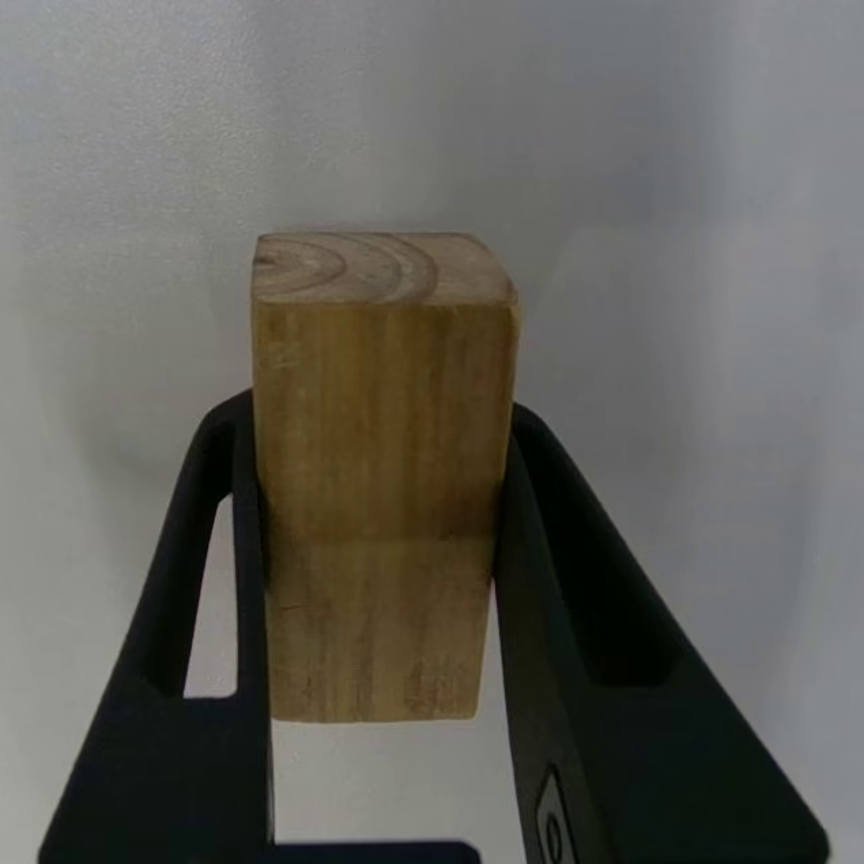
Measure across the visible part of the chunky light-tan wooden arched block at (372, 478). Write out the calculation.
Physical span ≈ 2.9 cm
Edges: (259, 478), (502, 478)
Apparent span = 502 - 259 = 243 px
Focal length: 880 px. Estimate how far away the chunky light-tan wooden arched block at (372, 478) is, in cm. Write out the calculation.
Distance = focal length × physical span / apparent span = 880 × 2.9 / 243 = 10.5 cm
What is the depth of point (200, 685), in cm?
15.8
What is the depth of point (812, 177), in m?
0.121
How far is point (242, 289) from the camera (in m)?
0.128
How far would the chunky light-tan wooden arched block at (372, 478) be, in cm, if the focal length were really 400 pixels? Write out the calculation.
Distance = focal length × physical span / apparent span = 400 × 2.9 / 243 = 4.8 cm
